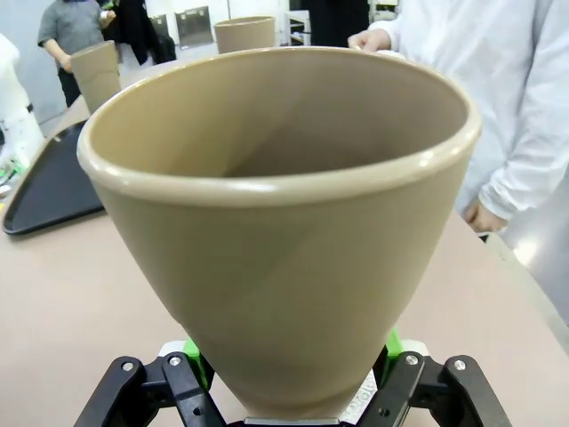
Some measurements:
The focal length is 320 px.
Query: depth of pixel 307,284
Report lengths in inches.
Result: 2.3 inches
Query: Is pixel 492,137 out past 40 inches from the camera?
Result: No
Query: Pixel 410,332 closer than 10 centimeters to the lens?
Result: No
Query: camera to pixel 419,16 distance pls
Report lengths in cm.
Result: 46.7 centimeters
